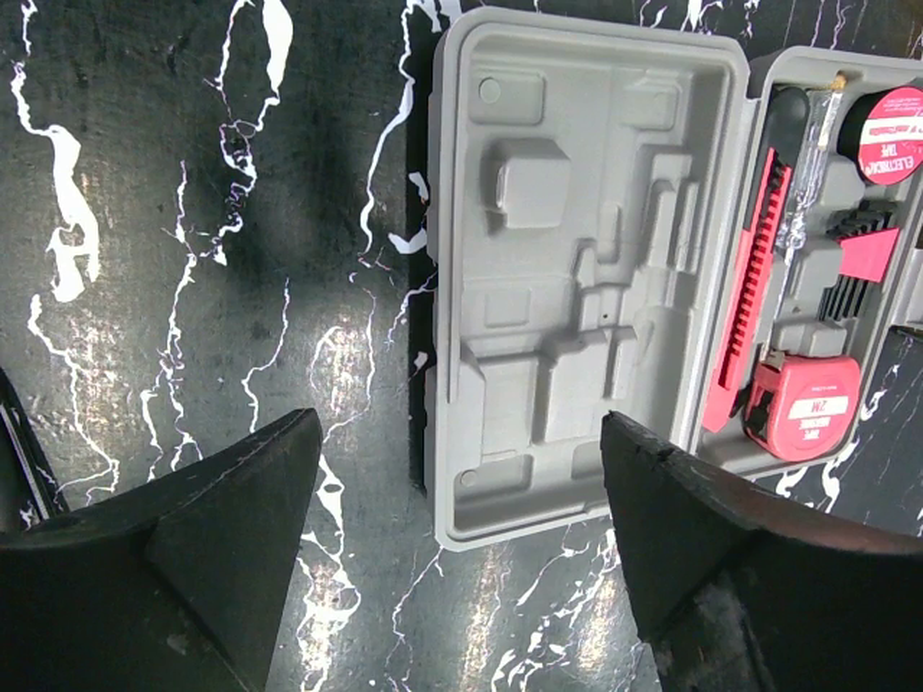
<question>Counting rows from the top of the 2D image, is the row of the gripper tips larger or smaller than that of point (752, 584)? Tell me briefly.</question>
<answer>The row number is smaller for the gripper tips.</answer>
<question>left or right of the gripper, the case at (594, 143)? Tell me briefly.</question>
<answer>Looks like right.</answer>
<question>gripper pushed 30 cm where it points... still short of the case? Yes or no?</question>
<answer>no</answer>
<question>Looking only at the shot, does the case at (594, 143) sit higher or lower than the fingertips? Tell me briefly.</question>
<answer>In the shot, the case at (594, 143) appears higher than the fingertips.</answer>
